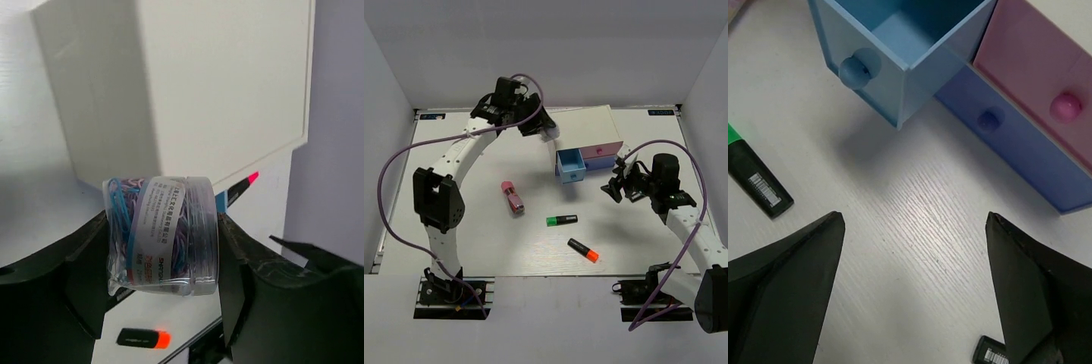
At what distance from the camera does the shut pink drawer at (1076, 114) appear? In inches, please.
approximately 7.8 inches
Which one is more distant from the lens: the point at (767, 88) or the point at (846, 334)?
the point at (767, 88)
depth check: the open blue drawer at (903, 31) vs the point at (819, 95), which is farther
the point at (819, 95)
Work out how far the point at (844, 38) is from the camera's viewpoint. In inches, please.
approximately 7.2 inches
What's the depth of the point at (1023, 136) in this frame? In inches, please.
approximately 10.5 inches
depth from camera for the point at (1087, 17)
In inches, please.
approximately 6.9 inches
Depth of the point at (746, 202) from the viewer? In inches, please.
approximately 11.4 inches
